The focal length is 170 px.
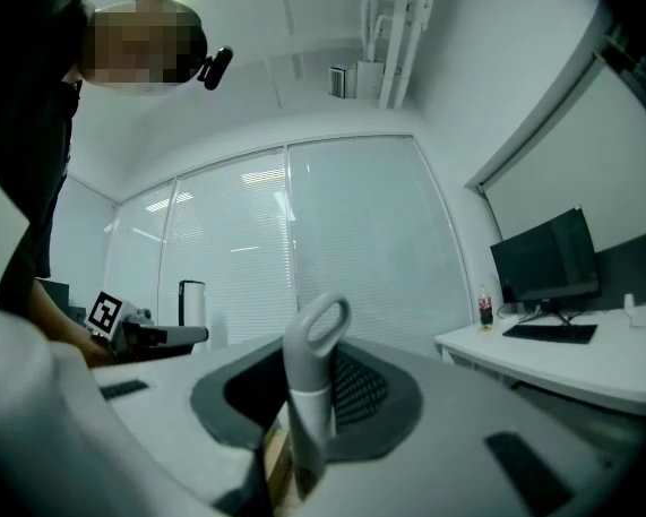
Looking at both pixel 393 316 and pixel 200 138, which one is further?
pixel 200 138

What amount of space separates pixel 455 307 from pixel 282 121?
6.903ft

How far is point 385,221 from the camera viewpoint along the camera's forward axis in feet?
3.62

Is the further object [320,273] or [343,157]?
[343,157]

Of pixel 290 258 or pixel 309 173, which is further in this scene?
pixel 309 173

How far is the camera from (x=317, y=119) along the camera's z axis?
4.368 feet

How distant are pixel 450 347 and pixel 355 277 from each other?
669 millimetres

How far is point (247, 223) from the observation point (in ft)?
3.74

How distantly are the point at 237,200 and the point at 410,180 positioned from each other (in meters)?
1.34

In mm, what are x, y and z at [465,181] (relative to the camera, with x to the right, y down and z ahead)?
(1142, -602, 1076)

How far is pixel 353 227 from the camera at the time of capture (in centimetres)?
110.3

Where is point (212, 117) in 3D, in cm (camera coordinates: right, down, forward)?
(-132.4, -171.0, 146.1)

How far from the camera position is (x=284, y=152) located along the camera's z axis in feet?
4.14

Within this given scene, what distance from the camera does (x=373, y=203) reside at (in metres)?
1.14

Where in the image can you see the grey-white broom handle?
[311, 360]

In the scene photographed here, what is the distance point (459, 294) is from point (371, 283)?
2.059 ft

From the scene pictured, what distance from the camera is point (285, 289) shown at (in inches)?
40.62

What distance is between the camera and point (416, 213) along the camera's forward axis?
110.6cm
